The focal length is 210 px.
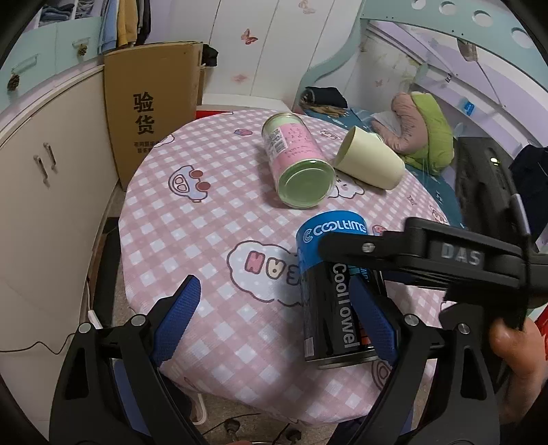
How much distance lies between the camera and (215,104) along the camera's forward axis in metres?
1.178

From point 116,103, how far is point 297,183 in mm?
997

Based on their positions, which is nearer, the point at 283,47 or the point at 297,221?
the point at 297,221

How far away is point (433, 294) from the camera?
0.663 ft

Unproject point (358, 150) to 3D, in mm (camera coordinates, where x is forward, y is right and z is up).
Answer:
(272, 119, 99)

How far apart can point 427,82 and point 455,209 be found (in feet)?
4.350

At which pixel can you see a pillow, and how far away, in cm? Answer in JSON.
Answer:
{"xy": [424, 130], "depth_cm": 110.1}

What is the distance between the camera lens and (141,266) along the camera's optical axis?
15.1cm

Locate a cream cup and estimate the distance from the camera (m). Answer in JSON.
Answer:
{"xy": [368, 160], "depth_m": 0.278}

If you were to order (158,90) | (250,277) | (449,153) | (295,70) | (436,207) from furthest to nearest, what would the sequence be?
(295,70) > (449,153) > (158,90) > (436,207) > (250,277)

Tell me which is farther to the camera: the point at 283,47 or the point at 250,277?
the point at 283,47

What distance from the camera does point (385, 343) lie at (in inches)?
2.53

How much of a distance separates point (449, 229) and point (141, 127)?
1.108 m

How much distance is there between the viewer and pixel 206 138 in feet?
1.002

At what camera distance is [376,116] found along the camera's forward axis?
4.599 feet

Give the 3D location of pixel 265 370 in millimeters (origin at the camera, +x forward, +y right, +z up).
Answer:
(124, -6, -109)

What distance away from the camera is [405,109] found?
1.185 meters

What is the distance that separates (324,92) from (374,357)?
162.7cm

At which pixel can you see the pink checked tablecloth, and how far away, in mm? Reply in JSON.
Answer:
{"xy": [212, 205], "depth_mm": 216}

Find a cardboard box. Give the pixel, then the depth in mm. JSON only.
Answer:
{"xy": [154, 102], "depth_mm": 717}

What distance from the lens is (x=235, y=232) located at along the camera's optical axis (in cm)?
20.0
